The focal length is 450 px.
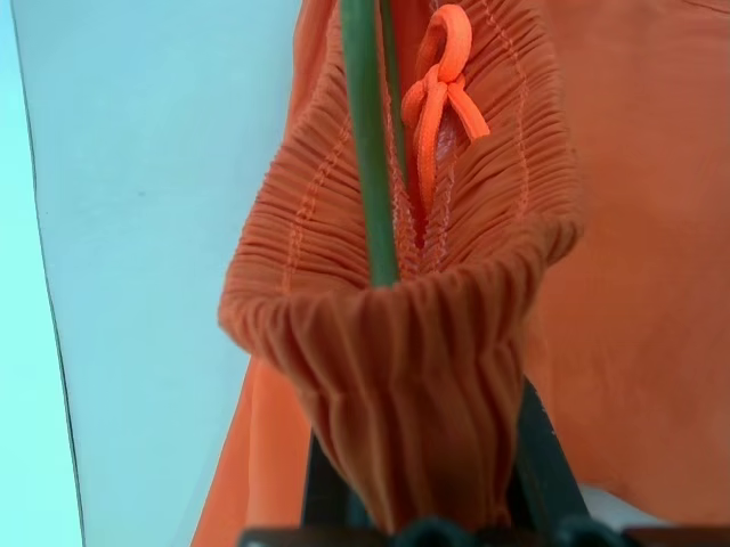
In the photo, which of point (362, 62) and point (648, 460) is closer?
point (362, 62)

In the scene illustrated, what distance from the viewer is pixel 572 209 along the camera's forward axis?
0.254ft

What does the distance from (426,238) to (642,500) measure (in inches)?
6.00

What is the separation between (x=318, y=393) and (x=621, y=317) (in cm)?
15.1

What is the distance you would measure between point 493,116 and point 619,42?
0.168 meters

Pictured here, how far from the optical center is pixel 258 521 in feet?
0.481

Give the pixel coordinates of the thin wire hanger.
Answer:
(367, 171)

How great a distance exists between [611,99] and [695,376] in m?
0.126

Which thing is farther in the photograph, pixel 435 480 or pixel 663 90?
pixel 663 90

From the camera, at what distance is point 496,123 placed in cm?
9.4

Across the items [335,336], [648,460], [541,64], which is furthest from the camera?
[648,460]

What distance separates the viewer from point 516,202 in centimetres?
8.3

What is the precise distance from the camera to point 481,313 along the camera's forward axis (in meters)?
0.067

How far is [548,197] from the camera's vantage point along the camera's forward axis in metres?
0.080

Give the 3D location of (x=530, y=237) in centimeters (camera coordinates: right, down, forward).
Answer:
(2.7, -0.5, 7.4)

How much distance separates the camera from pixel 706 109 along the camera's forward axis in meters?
0.195

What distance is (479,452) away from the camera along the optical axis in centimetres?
6.7

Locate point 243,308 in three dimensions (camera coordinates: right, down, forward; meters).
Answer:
(-0.019, 0.006, 0.071)
